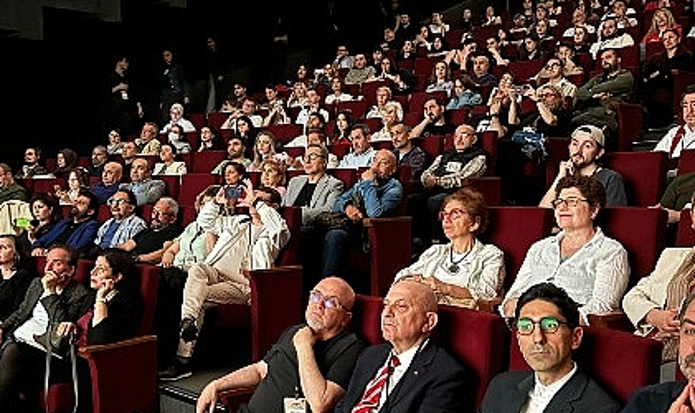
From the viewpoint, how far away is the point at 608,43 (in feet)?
15.1

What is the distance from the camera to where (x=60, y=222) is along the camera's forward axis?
3.56 m

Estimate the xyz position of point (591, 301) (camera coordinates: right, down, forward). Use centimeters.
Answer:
(52, 20, 189)

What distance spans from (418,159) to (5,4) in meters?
3.16

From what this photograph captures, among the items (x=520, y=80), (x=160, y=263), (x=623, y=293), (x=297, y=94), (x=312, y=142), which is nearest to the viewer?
(x=623, y=293)

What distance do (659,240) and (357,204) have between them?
4.00ft

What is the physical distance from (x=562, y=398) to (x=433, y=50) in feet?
17.1

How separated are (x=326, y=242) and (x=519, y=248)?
0.83 m

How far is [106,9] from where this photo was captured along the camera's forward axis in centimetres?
572

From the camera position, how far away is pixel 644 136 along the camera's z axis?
369 centimetres

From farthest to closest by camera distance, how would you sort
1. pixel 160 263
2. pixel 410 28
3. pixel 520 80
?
1. pixel 410 28
2. pixel 520 80
3. pixel 160 263

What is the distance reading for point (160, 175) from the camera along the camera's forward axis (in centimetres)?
407

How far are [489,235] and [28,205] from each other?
242 cm

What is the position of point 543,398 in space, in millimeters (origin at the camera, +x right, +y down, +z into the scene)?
(299, 294, 1358)

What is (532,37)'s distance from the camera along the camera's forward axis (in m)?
5.61

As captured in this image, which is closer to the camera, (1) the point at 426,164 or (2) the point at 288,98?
(1) the point at 426,164

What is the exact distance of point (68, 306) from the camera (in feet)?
8.23

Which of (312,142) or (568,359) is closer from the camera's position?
(568,359)

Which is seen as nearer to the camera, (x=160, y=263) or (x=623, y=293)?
(x=623, y=293)

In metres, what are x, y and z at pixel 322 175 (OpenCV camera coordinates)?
(-0.09, -0.11, 3.27)

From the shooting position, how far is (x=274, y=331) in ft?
7.96

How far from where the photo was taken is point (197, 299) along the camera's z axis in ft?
8.40

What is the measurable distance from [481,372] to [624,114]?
6.77 ft
